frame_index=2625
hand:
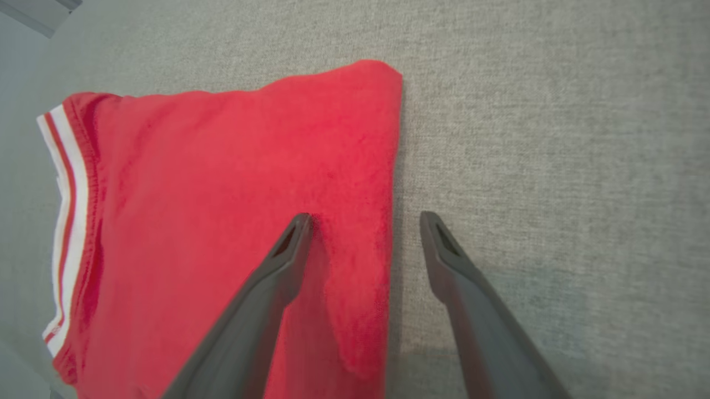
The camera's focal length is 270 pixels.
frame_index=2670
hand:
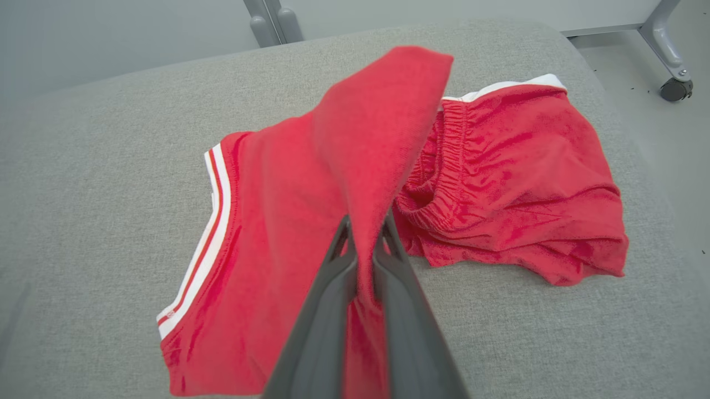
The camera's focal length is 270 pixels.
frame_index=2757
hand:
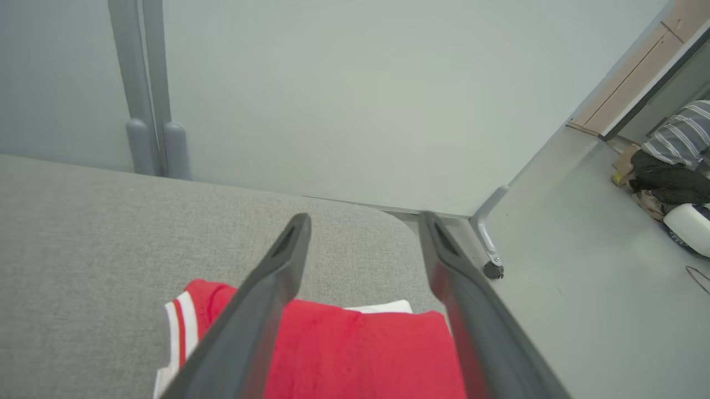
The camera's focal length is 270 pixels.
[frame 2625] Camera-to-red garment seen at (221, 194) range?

Approximately 134 mm.

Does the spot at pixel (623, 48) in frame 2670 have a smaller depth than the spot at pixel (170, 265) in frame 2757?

No.

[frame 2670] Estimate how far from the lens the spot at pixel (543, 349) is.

Approximately 189 mm.

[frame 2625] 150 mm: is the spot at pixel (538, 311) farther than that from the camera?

No.

